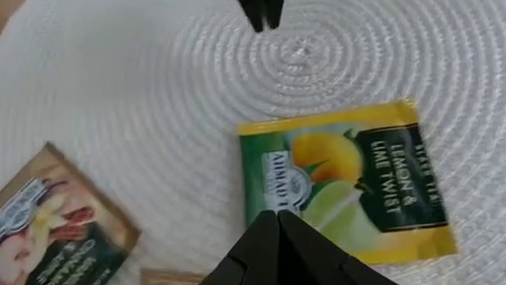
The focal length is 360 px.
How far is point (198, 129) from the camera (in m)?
0.166
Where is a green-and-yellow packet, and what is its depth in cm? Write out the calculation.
Position in the image: (346, 179)
Edges: (244, 206), (434, 176)
Apparent size = √((434 − 244)² + (206 − 176)²) = 192 px
Real size ≈ 7.4 cm
Depth = focal length × real size ÷ apparent size = 360 × 7.4 ÷ 192 = 13.9 cm
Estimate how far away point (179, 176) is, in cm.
15.7
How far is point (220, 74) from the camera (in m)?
0.177
